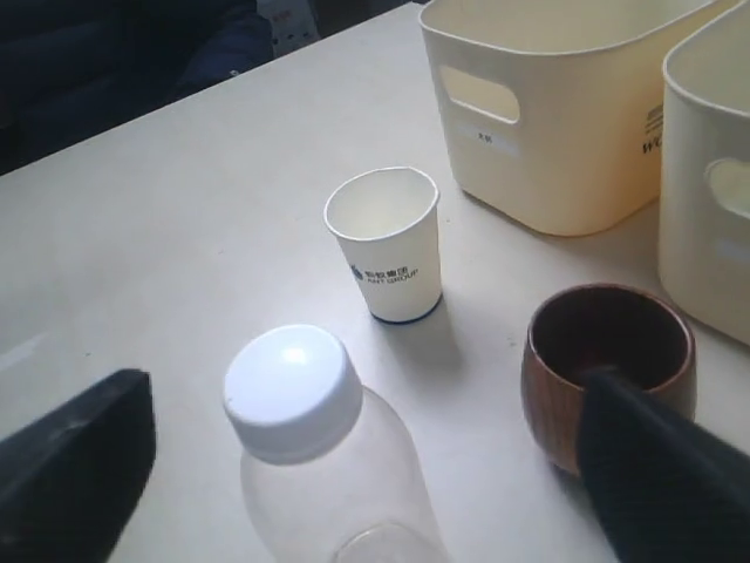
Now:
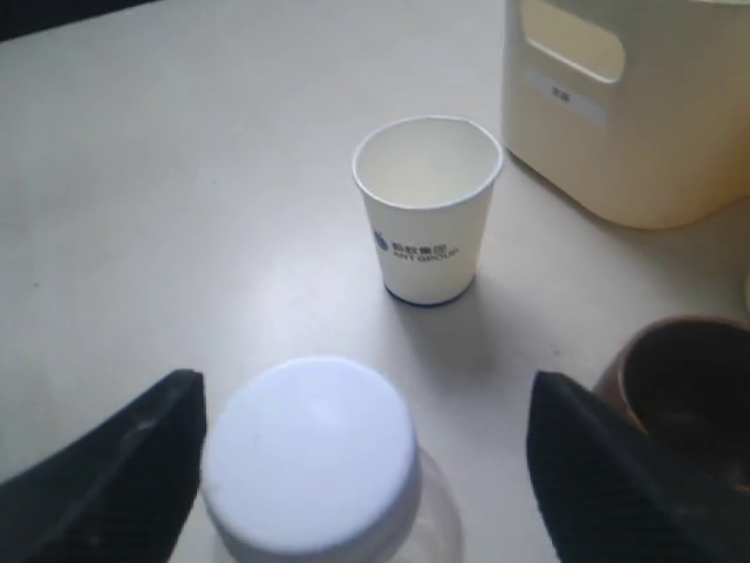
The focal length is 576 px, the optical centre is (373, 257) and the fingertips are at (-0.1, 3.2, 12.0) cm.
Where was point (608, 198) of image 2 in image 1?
[539, 215]
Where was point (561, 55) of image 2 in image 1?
[477, 107]
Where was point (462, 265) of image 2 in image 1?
[426, 283]
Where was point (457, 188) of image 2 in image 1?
[408, 219]
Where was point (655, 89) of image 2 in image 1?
[545, 123]
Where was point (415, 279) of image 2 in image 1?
[390, 300]
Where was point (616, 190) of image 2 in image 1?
[542, 207]
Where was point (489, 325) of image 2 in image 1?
[457, 330]
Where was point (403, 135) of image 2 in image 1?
[362, 186]
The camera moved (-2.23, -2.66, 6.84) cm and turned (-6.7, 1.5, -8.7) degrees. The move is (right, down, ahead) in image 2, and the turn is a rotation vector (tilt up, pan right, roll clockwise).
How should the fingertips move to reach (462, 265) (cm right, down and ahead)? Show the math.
Match in image 1: (426, 283)
Lens distortion: small
With the camera's turn undone = (426, 283) rotated by (6.7, -1.5, 8.7) degrees = (411, 222)
Disparity in x = 411 - 462 = -51 px
Pixels from centre = 411 - 373 = 38 px
Depth = (focal length * move right - pixels from centre * move ahead) / disparity = (576 * (-2.23) - 38 * 6.84) / (-51) = (-1284.48 - 259.92) / (-51) = -1544.4 / (-51) = 30.3 cm
Right of the camera = (x - centre x) * depth / focal length = (462 - 373) * 30.3 / 576 = 4.7 cm
Down from the camera = (y - centre y) * depth / focal length = (265 - 257) * 30.3 / 576 = 0.4 cm
Offset = (right, down, depth) - fingertips = (4.7, 0.4, 30.3) - (-0.1, 3.2, 12.0) = (4.8, -2.8, 18.3) cm
Would the fingertips close on that exact spot? no
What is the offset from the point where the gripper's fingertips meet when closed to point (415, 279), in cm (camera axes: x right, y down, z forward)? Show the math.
Match in image 1: (390, 300)
Lens distortion: small
With the camera's turn undone = (390, 300) rotated by (6.7, -1.5, 8.7) degrees = (373, 234)
Disparity in y = 234 - 279 = -45 px
Pixels from centre = 234 - 257 = -23 px
Depth = (focal length * move down - pixels from centre * move ahead) / disparity = (576 * (-2.66) - (-23) * 6.84) / (-45) = (-1532.16 - (-157.32)) / (-45) = -1374.84 / (-45) = 30.6 cm
Right of the camera = (x - centre x) * depth / focal length = (415 - 373) * 30.6 / 576 = 2.2 cm
Down from the camera = (y - centre y) * depth / focal length = (279 - 257) * 30.6 / 576 = 1.2 cm
Offset = (right, down, depth) - fingertips = (2.2, 1.2, 30.6) - (-0.1, 3.2, 12.0) = (2.3, -2.0, 18.6) cm
Would the fingertips close on that exact spot? no
